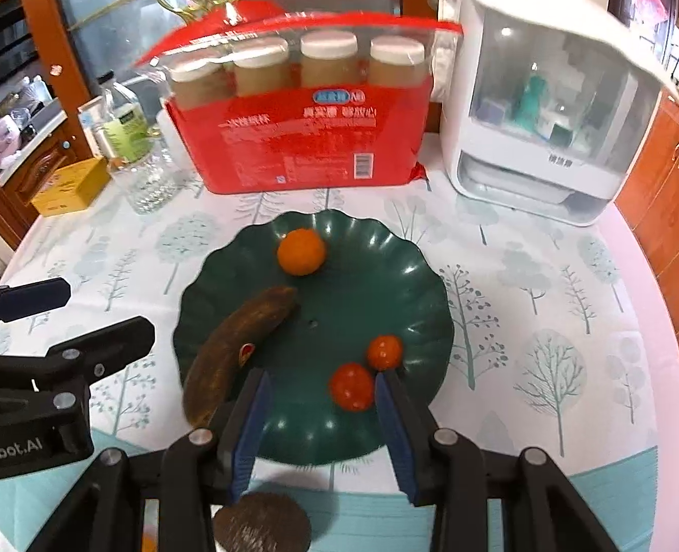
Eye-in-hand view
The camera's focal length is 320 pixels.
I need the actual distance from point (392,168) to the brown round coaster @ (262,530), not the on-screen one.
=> 0.377 m
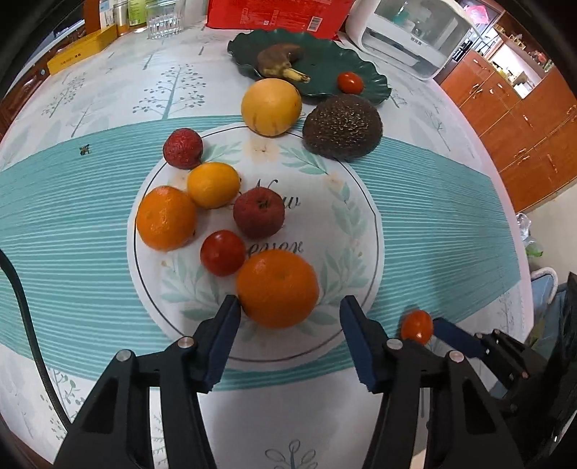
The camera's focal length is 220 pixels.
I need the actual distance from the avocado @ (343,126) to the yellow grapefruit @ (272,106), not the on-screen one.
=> 0.058 m
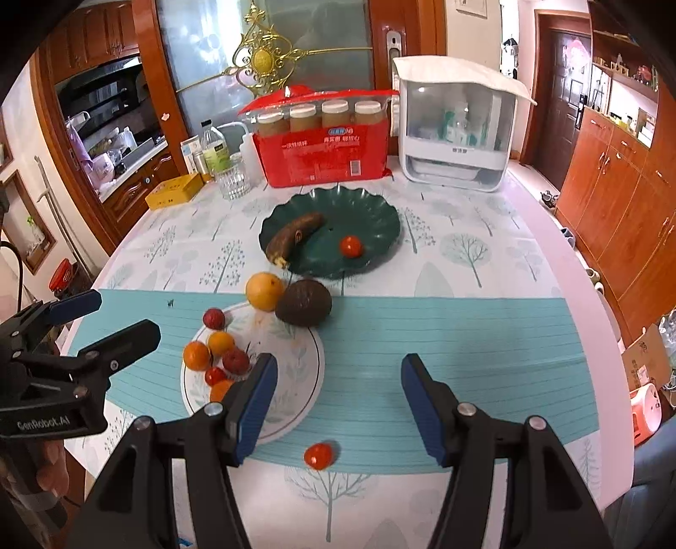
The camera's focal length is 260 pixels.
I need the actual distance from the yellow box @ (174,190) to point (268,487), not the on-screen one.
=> 0.739 m
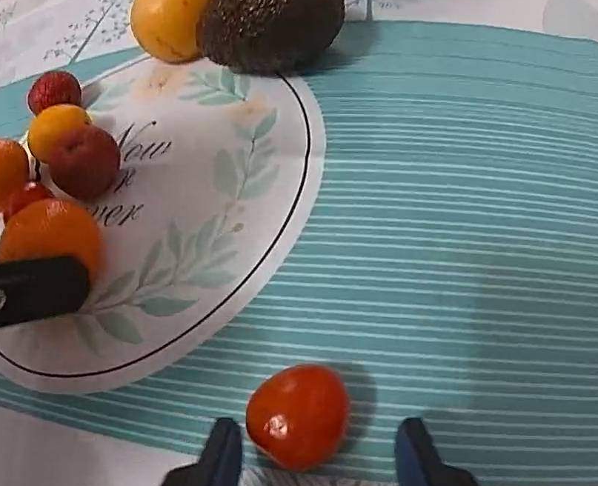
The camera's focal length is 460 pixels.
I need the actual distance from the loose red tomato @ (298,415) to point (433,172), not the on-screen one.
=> 0.107 m
